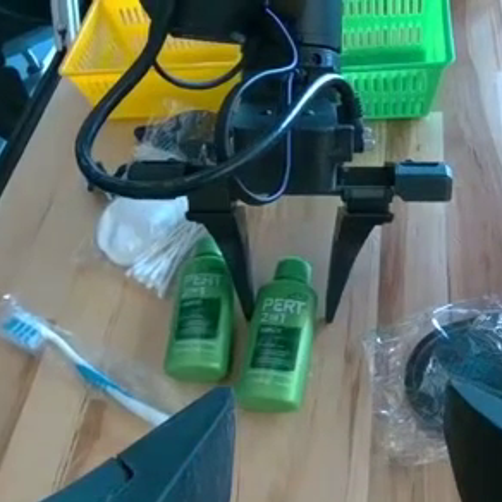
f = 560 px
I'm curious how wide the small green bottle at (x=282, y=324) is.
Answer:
3.8 cm.
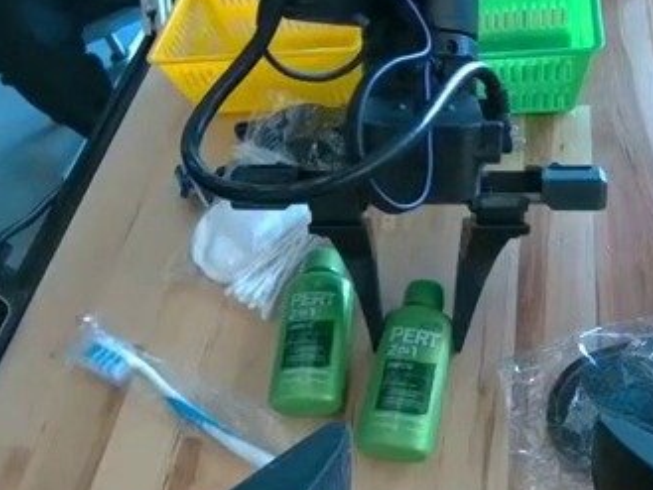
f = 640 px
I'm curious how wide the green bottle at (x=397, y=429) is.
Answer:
3.7 cm.
